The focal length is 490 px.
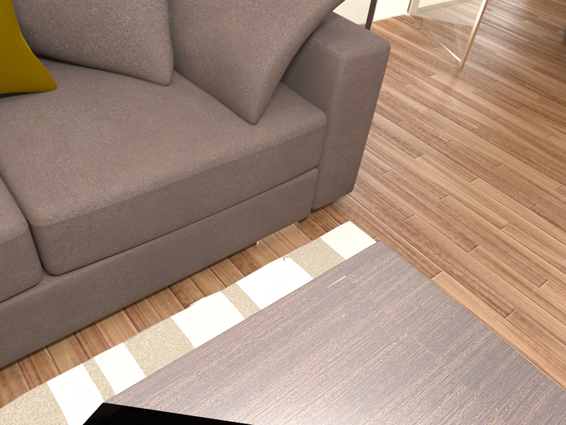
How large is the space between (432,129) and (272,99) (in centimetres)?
138

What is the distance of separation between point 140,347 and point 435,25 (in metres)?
3.28

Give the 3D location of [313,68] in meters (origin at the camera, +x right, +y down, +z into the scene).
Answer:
(0.11, -0.51, 1.73)

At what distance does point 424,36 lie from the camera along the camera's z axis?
384 cm

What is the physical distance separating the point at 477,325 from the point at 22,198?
1142mm

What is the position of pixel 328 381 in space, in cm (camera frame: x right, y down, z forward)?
(9, 33, 95)

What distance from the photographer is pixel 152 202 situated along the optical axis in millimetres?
1404

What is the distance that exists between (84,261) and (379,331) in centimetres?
84

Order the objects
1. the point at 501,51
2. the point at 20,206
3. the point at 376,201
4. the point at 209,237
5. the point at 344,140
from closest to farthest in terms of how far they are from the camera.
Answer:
the point at 20,206, the point at 209,237, the point at 344,140, the point at 376,201, the point at 501,51

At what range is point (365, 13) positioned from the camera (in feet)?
8.36

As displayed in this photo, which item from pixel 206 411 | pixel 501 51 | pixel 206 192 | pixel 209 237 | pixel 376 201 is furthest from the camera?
pixel 501 51

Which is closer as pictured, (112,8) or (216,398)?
(216,398)

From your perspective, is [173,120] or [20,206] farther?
[173,120]

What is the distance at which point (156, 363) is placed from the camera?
1534mm

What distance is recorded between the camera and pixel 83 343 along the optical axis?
1564 mm

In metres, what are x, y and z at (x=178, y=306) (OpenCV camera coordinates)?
(-0.36, 0.33, 1.71)

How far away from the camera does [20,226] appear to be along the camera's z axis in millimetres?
1193

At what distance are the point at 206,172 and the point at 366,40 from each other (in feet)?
2.43

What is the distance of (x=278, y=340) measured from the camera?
39.4 inches

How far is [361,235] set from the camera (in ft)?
6.80

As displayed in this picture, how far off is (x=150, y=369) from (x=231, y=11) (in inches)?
45.3

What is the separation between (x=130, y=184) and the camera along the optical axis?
134 centimetres
